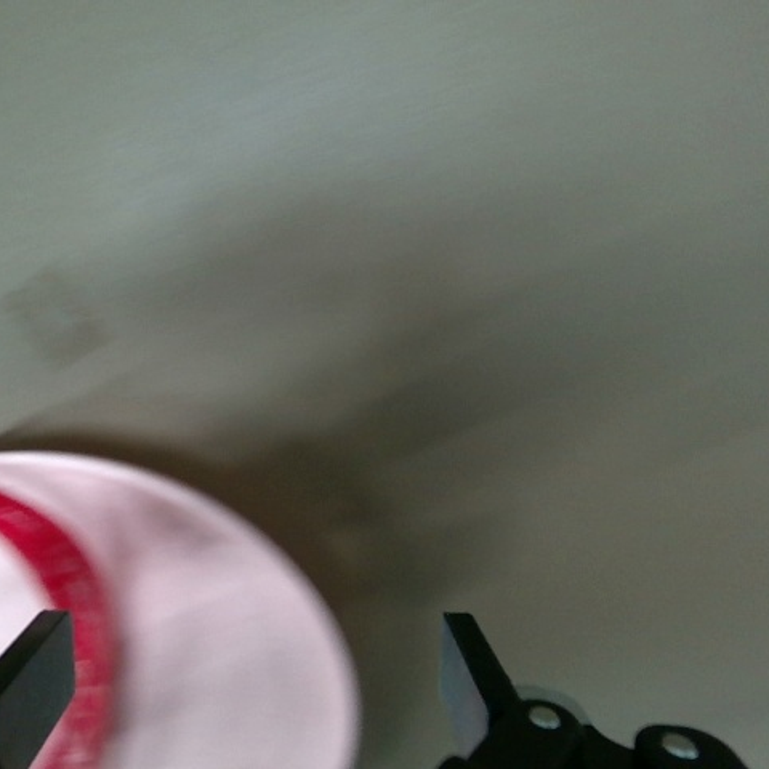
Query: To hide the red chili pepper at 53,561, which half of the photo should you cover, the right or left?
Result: left
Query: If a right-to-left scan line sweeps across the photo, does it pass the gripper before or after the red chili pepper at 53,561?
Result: before
